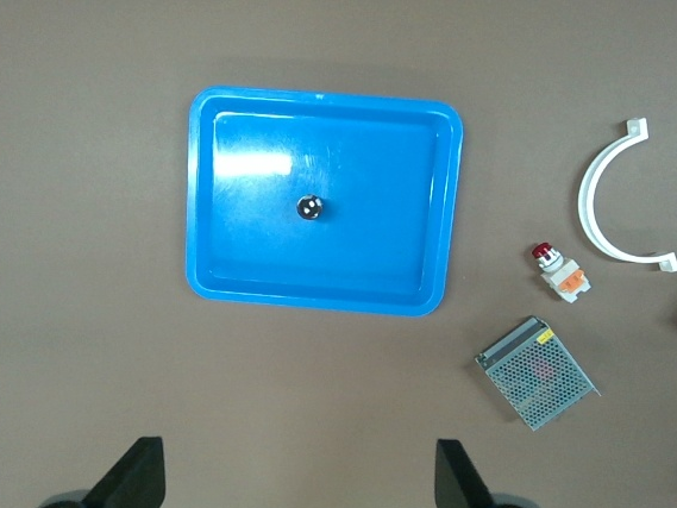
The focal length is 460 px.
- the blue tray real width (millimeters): 332
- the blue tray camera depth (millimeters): 600
